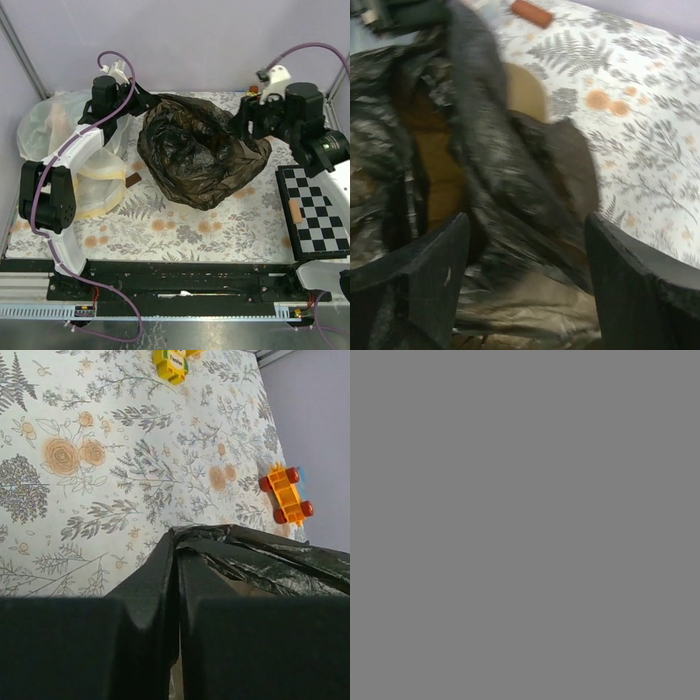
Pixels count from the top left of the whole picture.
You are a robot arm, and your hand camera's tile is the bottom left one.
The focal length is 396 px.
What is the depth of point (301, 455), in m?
0.82
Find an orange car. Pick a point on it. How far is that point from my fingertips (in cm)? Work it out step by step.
Where the fingertips would meet: at (177, 536), depth ≈ 14.9 cm
Orange car: at (287, 492), depth ≈ 67.5 cm
Ahead = object depth - fingertip depth = 67.5 - 14.9 = 52.6 cm
Right of the fingertips ≈ 18.2 cm
Down from the fingertips ≈ -0.8 cm
Total distance = sqrt(ahead^2 + right^2 + down^2) = sqrt(52.6^2 + 18.2^2 + (-0.8)^2) = 55.7 cm
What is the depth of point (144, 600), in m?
0.08
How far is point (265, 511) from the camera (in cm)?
67.9
